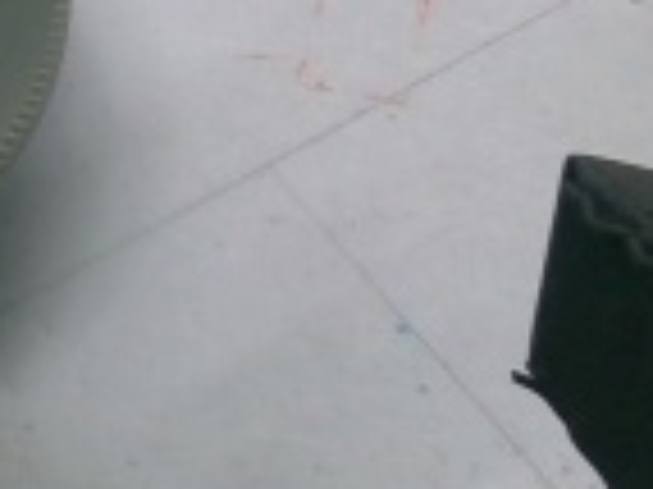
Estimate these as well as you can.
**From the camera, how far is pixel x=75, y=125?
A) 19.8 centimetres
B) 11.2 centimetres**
A

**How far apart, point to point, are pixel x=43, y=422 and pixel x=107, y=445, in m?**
0.012 metres.

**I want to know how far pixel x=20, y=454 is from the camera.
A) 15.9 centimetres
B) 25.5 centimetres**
A

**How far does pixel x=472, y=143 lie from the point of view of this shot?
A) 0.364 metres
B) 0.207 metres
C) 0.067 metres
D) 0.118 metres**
B

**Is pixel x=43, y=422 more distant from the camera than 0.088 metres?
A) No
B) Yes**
B

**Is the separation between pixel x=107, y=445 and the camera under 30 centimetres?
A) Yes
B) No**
A

